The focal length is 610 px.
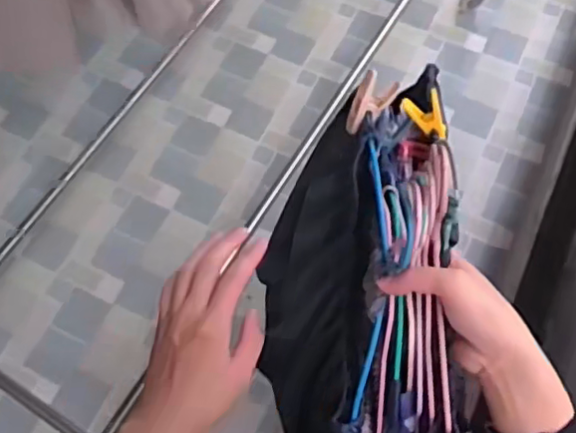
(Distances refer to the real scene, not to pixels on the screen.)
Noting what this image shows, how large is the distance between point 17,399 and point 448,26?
1540 mm

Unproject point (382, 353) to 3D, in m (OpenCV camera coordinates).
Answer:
(0.072, 0.105, 0.468)

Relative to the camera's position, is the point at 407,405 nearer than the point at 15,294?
Yes

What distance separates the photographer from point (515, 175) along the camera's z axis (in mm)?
1675

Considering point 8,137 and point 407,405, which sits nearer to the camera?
point 407,405

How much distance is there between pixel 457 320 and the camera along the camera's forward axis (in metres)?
0.43

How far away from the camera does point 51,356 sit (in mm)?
1437

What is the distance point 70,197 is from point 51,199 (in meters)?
0.04

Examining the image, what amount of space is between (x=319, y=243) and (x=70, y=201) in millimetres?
1062

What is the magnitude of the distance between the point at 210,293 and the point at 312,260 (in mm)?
227

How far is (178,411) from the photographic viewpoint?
0.43 m

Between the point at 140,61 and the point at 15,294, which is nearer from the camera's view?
the point at 15,294

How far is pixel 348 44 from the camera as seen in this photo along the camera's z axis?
182.3 cm

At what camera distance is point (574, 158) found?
1.46 meters

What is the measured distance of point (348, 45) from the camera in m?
1.82

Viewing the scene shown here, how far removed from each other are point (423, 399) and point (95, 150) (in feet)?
4.29

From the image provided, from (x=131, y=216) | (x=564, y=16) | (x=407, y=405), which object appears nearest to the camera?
(x=407, y=405)

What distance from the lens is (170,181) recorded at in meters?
1.62

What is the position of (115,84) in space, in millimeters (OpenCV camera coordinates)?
(-473, -361, 1666)

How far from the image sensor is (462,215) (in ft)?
5.36

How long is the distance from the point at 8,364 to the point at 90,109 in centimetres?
68.9

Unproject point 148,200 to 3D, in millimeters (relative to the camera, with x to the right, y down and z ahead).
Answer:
(-364, -43, 1595)

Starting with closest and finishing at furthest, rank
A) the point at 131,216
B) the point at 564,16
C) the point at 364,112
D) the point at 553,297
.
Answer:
1. the point at 364,112
2. the point at 553,297
3. the point at 131,216
4. the point at 564,16
